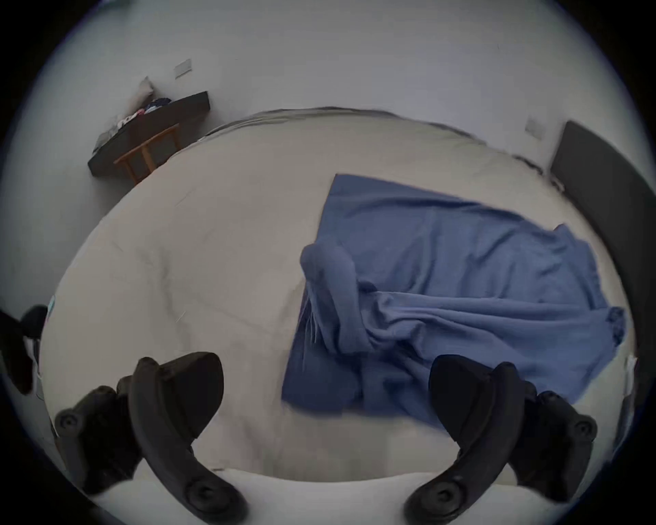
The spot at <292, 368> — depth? around 4.6 in
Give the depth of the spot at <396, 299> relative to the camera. around 5.3 in
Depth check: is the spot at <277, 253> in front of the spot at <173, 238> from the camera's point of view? yep
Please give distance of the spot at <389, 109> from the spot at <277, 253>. around 40.0 in
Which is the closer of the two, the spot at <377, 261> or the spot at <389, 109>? the spot at <377, 261>
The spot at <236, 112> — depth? around 33.3 in
